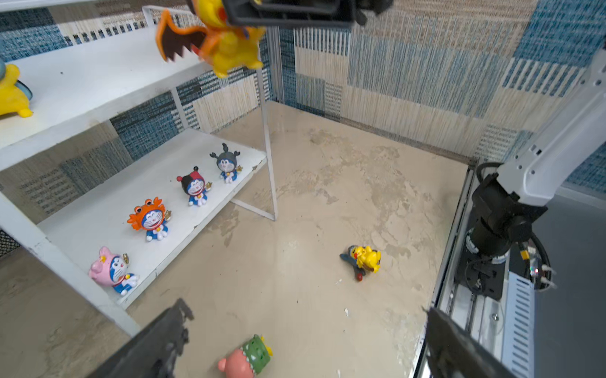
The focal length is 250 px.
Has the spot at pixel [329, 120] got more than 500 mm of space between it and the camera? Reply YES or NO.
YES
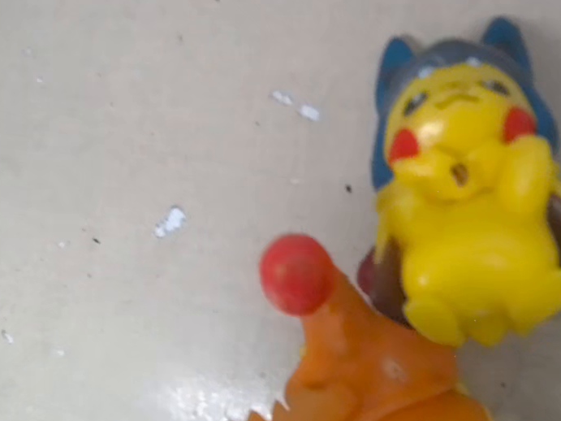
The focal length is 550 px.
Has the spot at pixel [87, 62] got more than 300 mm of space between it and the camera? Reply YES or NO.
NO
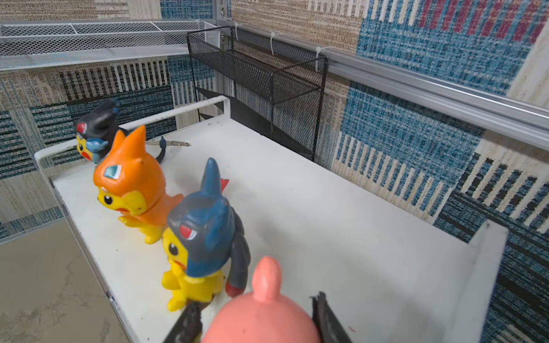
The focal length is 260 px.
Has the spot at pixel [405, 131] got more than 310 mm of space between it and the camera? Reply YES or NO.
YES
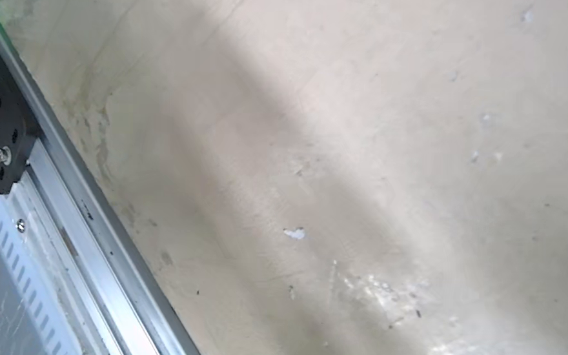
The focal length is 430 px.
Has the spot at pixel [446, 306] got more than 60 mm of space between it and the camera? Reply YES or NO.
YES
